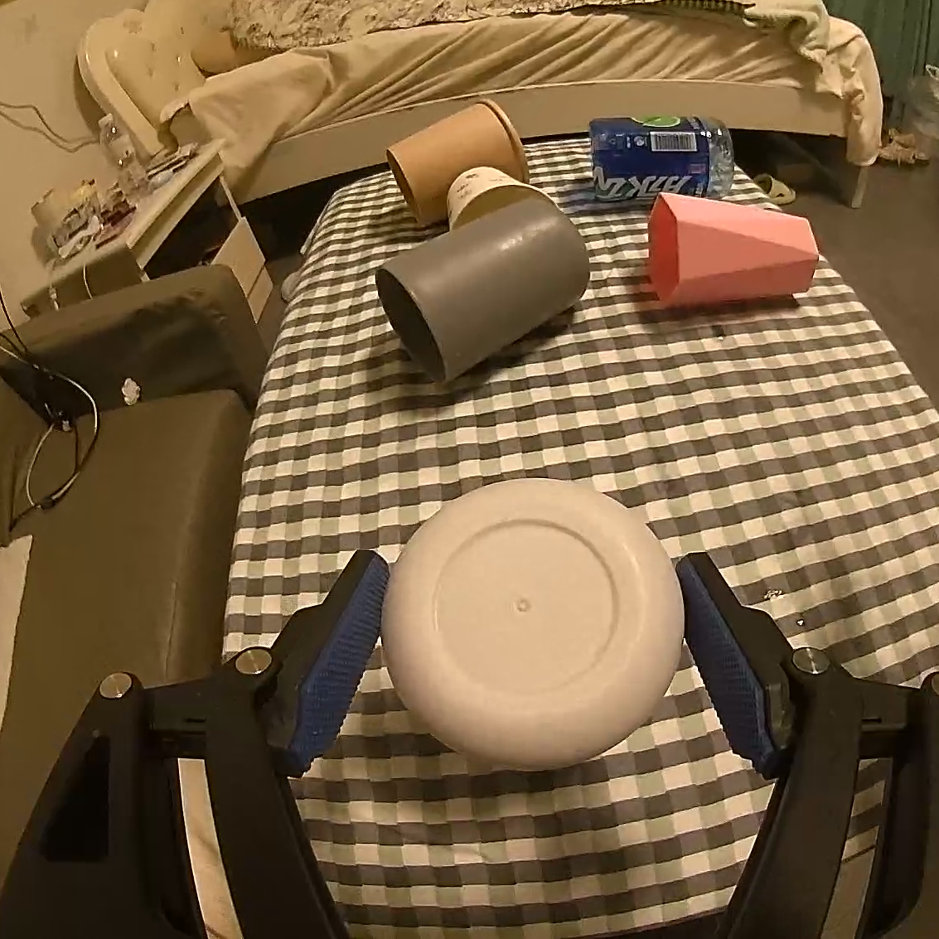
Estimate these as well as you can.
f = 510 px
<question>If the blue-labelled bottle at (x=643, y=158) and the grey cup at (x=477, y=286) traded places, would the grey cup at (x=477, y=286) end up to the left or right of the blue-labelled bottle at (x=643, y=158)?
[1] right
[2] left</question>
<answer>[1]</answer>
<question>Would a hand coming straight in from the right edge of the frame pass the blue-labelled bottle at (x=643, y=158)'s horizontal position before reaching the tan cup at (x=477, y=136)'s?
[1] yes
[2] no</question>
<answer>[1]</answer>
